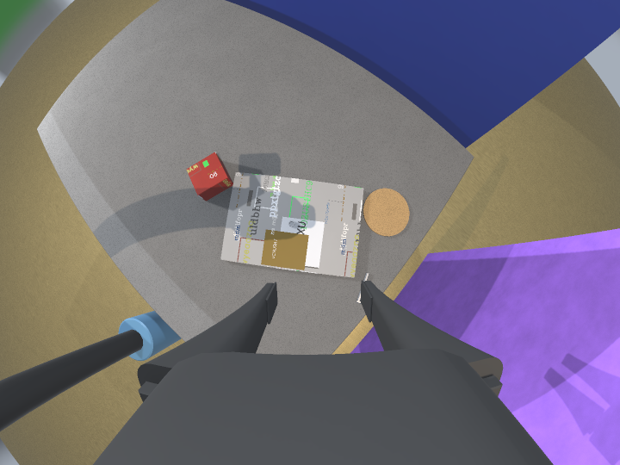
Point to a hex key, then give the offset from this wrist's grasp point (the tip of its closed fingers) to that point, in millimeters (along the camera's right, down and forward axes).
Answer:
[358, 298], offset (80, 77, 282)

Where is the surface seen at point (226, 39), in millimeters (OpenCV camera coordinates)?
(-208, -483, 515)

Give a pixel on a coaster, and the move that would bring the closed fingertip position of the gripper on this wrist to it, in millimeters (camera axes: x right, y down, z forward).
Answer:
(386, 212), offset (134, -76, 302)

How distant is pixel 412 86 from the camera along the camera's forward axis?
612 mm

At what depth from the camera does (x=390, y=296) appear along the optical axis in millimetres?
1192

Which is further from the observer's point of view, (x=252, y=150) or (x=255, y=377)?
(x=252, y=150)

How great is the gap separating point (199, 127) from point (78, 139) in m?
0.38

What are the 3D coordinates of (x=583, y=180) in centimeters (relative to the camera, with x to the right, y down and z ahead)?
(230.7, -44.0, 133.8)

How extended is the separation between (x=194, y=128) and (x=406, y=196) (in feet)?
1.47

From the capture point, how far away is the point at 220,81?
0.50 m

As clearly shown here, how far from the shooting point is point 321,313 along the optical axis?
0.45 meters

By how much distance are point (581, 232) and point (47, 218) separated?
3924mm

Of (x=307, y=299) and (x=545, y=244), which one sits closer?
(x=307, y=299)

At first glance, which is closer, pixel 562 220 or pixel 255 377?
pixel 255 377

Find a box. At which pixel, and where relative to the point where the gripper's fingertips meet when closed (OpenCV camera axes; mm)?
(209,176), offset (-178, -134, 259)

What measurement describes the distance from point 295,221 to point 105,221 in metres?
0.42

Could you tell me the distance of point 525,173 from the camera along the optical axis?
130.5 centimetres

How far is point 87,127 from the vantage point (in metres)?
0.48

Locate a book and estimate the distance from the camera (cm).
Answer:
(313, 230), 45.4 cm

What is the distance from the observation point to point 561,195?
1304mm

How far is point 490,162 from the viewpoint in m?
1.30
